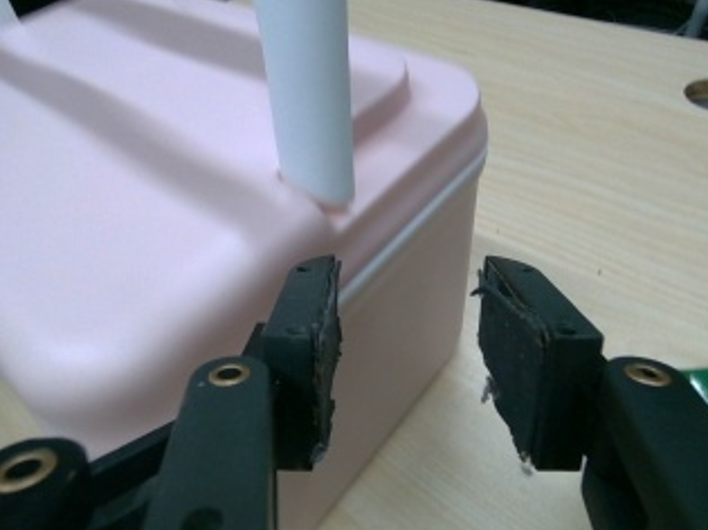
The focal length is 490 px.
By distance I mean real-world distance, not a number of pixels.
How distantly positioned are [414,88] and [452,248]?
0.063m

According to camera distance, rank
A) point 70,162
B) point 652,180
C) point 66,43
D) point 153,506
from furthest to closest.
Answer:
point 652,180 > point 66,43 > point 70,162 > point 153,506

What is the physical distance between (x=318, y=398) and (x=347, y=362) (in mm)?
94

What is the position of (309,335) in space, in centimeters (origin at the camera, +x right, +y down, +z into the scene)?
(-0.7, 1.1, 7.4)

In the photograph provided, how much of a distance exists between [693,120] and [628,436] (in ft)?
1.289

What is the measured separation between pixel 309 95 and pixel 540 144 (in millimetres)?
293

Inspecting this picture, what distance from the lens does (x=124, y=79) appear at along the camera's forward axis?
181 millimetres

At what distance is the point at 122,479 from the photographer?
0.065 meters

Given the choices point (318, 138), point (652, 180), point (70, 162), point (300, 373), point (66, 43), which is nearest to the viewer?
point (300, 373)

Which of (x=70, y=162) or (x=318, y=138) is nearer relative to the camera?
(x=318, y=138)

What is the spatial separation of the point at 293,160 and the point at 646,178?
0.960 ft

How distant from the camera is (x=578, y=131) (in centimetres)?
36.5

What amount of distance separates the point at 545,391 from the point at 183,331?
77 mm

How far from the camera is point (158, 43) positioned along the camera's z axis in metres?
0.198

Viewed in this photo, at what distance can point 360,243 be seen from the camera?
142mm

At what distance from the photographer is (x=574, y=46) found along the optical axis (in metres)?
0.448

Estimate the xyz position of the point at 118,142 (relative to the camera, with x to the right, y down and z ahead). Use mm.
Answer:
(-74, -38, 155)

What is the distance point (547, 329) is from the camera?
0.074 metres

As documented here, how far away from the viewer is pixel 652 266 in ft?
0.904

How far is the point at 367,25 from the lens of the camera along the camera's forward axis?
0.522 meters

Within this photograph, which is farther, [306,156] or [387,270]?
[387,270]

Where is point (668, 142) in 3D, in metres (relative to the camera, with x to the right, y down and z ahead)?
(0.227, -0.088, 0.344)

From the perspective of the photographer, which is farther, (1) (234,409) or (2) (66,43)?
(2) (66,43)
